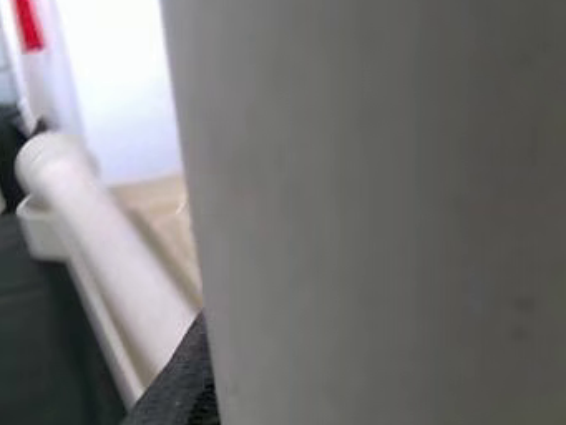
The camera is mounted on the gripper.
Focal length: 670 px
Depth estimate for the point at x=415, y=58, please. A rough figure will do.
~5 cm

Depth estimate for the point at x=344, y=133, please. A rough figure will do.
~5 cm

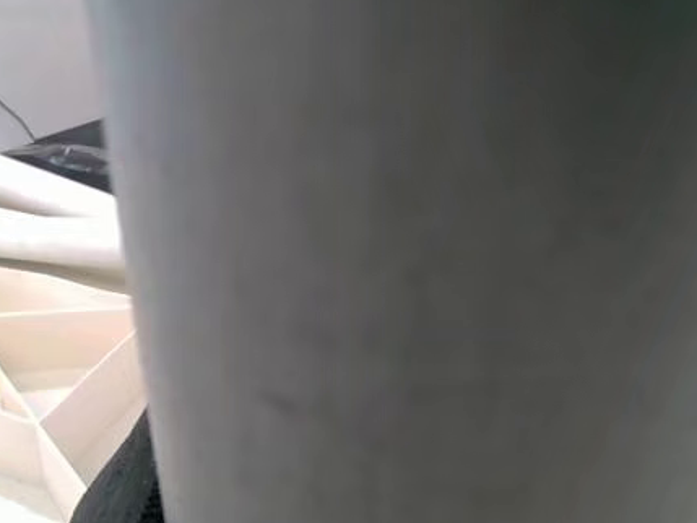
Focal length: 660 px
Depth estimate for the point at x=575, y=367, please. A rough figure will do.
~5 cm

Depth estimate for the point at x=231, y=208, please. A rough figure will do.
~6 cm

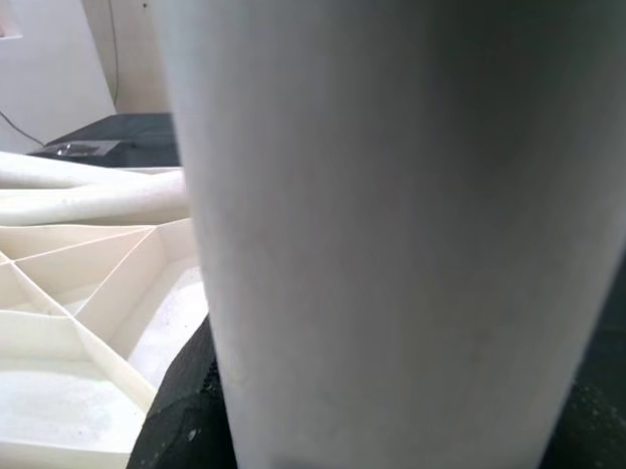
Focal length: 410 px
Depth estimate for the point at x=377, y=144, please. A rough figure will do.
~5 cm

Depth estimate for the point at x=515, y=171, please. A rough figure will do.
~5 cm

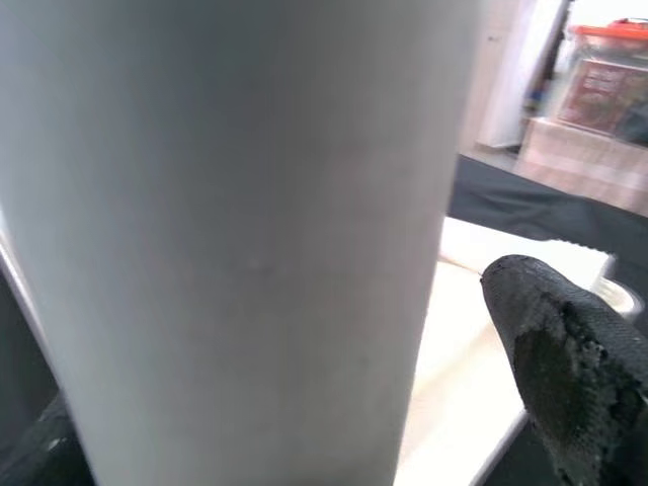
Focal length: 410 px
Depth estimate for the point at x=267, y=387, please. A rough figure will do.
~7 cm

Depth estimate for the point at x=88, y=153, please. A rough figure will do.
~6 cm

